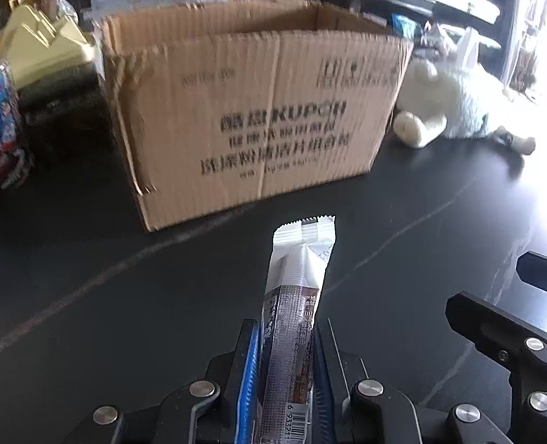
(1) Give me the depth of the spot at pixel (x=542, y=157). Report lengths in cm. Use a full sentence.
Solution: The camera sees the spot at pixel (x=542, y=157) at a depth of 46.8 centimetres.
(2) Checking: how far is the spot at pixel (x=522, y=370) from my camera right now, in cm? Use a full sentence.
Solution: The spot at pixel (x=522, y=370) sits 7.3 centimetres from the camera.
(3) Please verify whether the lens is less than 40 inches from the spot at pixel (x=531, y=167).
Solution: yes
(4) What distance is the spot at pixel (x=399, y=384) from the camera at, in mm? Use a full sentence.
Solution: The camera is separated from the spot at pixel (x=399, y=384) by 181 millimetres.
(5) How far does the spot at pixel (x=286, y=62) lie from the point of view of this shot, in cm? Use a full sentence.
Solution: Relative to the camera, the spot at pixel (x=286, y=62) sits at a depth of 19.3 centimetres.
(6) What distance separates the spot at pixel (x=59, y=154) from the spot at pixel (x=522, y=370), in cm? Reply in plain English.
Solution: Straight-line distance, the spot at pixel (x=59, y=154) to the spot at pixel (x=522, y=370): 42.7 centimetres.
